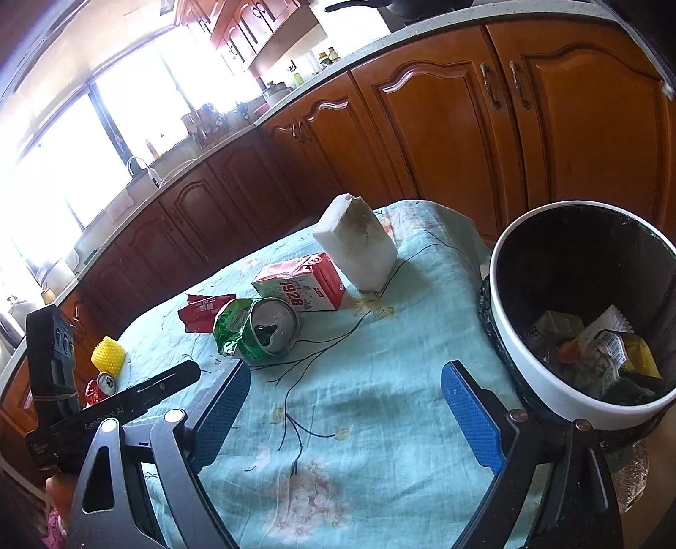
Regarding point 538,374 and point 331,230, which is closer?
point 538,374

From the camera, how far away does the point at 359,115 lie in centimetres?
68.3

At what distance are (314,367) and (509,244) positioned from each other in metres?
0.178

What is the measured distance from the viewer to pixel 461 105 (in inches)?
17.33

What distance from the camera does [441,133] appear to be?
54.5 cm

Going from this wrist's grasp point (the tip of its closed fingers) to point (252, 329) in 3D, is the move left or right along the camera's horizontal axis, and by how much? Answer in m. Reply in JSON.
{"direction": "left", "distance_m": 0.074}

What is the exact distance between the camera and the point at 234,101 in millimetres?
1339

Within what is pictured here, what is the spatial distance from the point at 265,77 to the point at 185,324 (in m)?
2.132

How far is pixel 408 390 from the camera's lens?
143mm

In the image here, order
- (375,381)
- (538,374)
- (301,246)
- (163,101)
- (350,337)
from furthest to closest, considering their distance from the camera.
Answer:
(163,101) > (301,246) > (350,337) > (375,381) > (538,374)

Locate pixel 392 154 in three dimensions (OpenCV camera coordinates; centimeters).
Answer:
(15.5, -42.2, 73.1)

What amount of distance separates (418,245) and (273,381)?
0.178 m

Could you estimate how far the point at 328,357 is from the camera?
192mm

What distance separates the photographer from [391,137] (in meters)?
0.675

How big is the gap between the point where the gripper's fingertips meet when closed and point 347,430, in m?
0.052

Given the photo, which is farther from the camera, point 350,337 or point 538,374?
point 350,337

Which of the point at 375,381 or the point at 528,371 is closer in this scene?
the point at 528,371

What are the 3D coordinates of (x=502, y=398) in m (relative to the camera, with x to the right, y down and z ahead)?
(0.087, 0.060, 0.113)

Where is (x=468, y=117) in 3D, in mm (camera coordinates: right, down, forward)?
(288, -395, 450)

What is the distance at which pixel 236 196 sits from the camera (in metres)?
1.275

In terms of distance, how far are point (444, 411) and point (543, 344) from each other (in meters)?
0.165

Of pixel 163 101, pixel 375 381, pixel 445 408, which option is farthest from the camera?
pixel 163 101

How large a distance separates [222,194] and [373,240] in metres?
1.315

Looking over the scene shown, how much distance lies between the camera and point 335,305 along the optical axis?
23.0 centimetres

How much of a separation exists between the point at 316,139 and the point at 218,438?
42.91 inches

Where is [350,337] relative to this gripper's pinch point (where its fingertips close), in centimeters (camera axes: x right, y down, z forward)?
(0.4, 0.1, 6.9)

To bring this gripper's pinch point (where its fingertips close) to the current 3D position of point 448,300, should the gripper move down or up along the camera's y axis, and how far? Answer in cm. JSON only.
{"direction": "up", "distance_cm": 2.8}
